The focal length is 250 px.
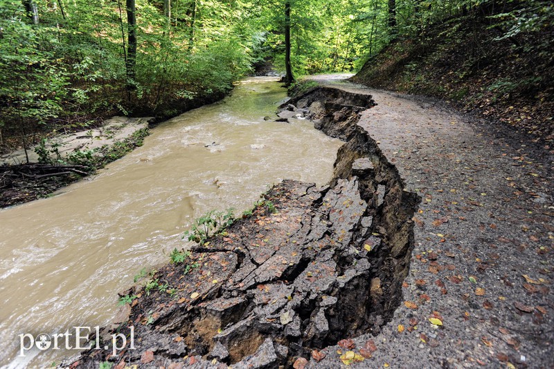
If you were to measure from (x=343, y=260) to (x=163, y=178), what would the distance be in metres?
5.45

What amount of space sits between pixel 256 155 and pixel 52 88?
5.41m

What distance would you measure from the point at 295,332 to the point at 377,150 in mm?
4394

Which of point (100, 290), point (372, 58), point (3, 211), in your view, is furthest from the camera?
point (372, 58)

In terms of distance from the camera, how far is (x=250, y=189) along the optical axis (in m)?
6.07

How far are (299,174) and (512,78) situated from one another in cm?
623

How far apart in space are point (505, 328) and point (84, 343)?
13.7ft

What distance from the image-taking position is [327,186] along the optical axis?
214 inches

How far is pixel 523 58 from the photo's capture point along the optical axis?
6.76 m

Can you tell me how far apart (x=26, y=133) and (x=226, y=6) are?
15.8 meters

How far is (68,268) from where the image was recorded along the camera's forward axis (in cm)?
383

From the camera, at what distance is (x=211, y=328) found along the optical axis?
255cm

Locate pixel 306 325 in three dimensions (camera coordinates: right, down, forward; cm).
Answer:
(29, 139, 243)

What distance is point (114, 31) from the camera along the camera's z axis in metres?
9.55

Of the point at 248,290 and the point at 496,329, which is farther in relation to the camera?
the point at 248,290

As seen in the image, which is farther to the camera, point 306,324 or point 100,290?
point 100,290

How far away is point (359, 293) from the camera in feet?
9.04

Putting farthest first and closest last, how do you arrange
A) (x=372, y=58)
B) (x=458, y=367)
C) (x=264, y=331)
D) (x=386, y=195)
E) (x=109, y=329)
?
(x=372, y=58) > (x=386, y=195) > (x=109, y=329) > (x=264, y=331) > (x=458, y=367)

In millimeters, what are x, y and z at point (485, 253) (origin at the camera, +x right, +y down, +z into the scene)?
(2237, 738, 2643)

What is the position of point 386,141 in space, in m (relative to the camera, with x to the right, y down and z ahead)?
(2.59, -1.03, 5.85)

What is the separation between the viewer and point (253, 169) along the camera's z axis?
23.4 feet

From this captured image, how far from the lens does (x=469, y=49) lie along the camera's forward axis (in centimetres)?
920

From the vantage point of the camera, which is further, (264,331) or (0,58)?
(0,58)
